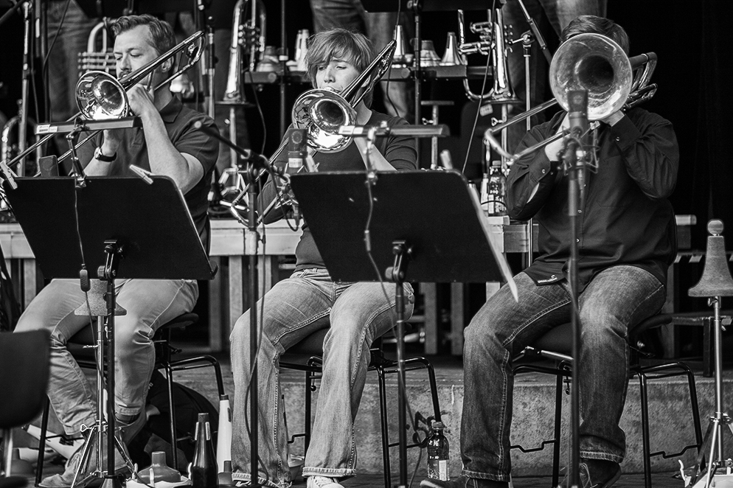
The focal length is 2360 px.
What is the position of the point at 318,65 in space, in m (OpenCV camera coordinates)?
(-0.17, -0.63, 8.32)

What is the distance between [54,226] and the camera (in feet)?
25.0

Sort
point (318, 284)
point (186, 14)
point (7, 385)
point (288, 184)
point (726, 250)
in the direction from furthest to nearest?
point (186, 14) → point (726, 250) → point (318, 284) → point (288, 184) → point (7, 385)

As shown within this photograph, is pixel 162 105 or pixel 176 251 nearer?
pixel 176 251

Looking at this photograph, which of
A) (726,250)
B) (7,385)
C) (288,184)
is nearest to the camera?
(7,385)

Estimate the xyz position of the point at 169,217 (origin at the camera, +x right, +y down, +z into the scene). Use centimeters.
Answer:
(-61, -8, 725)

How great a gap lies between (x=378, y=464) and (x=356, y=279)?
2443 mm

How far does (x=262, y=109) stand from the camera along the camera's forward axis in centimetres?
1419

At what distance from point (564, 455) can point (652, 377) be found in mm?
829

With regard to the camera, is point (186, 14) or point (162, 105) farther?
point (186, 14)

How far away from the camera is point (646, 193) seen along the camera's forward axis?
7.71m

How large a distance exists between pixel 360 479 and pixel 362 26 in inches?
149

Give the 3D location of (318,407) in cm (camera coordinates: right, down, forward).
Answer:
(-16, 55, 787)

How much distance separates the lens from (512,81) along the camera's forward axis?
1129 centimetres

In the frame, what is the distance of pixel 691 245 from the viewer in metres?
11.1

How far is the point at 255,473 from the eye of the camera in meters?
6.93

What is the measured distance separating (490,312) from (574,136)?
144 cm

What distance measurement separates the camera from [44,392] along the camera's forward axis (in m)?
5.86

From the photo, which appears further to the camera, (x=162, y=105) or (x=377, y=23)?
(x=377, y=23)

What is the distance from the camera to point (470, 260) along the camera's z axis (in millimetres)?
6670

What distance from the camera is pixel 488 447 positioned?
7.69 metres

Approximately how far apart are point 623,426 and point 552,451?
29 cm

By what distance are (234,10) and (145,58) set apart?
3381 mm
